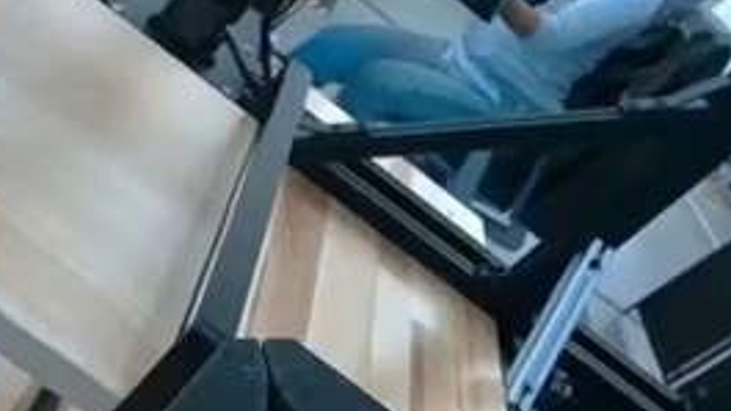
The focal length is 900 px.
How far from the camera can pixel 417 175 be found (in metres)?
0.89

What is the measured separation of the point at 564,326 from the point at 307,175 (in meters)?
0.24

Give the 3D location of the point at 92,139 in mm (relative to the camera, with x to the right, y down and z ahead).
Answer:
(-93, -23, 293)

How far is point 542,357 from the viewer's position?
2.429 feet

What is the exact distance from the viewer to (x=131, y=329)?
0.24 meters

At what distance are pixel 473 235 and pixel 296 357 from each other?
0.76 metres

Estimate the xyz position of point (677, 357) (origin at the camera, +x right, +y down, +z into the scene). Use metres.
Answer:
(1.143, 0.574, 3.630)

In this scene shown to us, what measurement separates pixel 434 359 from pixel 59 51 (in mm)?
434

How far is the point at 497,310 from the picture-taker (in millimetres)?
805

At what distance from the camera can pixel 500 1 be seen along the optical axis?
84.41 inches

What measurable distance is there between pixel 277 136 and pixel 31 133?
0.09m

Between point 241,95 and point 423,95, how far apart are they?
138.1 cm

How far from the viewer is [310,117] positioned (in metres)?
0.81

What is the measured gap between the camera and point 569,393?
82.9cm

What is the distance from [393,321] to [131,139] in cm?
40.1

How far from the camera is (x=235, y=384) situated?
0.09 m

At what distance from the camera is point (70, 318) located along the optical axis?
0.741ft

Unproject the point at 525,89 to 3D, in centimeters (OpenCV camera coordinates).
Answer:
(35.2, -26.5, 216.6)
